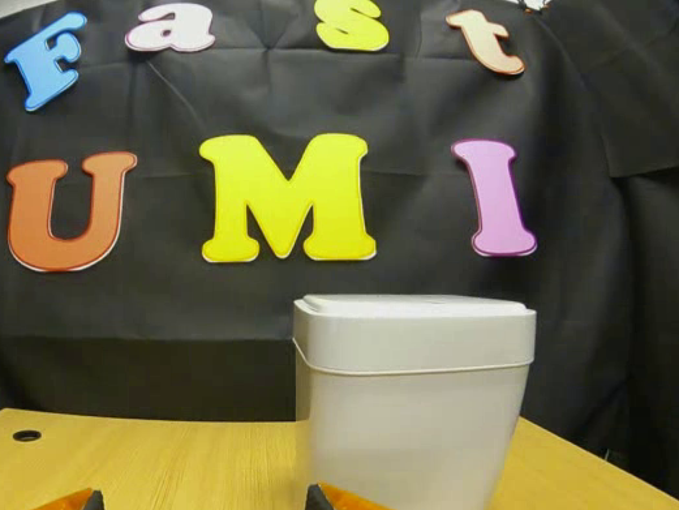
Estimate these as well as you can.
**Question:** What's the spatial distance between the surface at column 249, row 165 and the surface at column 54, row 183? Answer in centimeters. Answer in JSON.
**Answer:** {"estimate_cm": 40.2}

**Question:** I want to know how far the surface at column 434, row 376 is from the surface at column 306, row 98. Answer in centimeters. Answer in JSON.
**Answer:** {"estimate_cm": 79.0}

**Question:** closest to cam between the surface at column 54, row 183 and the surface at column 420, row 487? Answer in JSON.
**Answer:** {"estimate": "surface at column 420, row 487"}

